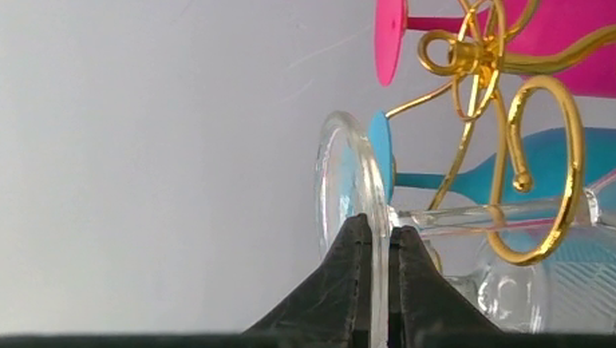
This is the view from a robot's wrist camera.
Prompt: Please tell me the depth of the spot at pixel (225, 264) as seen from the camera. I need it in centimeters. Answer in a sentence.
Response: The camera sees the spot at pixel (225, 264) at a depth of 61.1 centimeters.

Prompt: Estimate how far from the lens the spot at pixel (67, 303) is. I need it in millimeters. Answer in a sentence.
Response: Measured from the camera, the spot at pixel (67, 303) is 629 millimeters away.

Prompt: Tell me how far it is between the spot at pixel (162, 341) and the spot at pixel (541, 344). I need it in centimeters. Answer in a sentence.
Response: The distance separating the spot at pixel (162, 341) and the spot at pixel (541, 344) is roughly 2.2 centimeters.

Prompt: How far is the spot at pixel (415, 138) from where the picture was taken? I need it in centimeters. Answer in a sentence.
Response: From the viewpoint of this photo, the spot at pixel (415, 138) is 54.7 centimeters away.

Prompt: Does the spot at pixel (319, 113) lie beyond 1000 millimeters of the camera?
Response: no

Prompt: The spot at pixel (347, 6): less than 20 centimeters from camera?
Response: no

